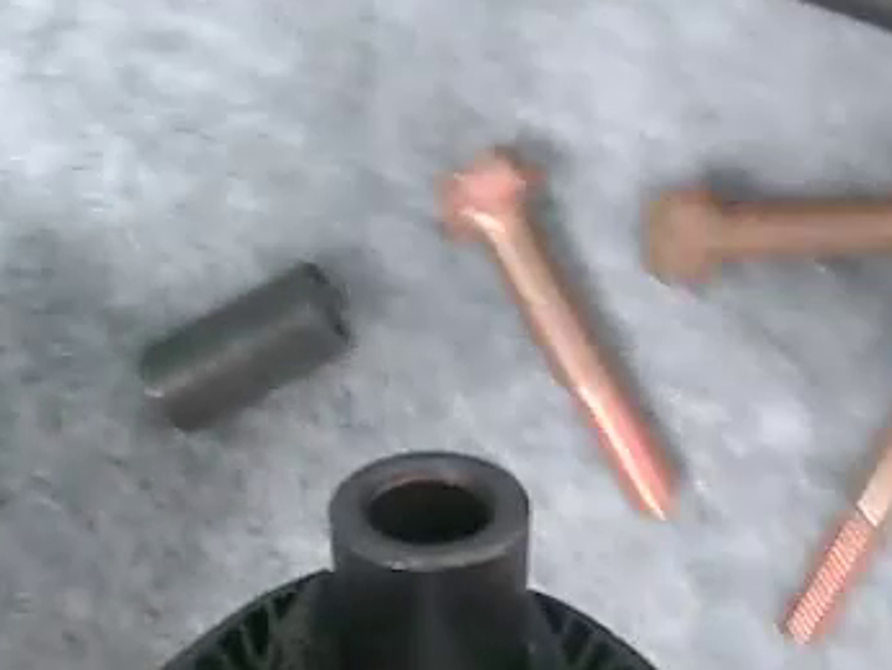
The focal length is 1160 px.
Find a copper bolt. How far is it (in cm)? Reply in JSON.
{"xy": [483, 197], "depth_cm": 19.5}
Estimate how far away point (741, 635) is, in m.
0.23
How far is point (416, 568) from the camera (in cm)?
10.0
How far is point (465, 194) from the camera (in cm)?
19.6
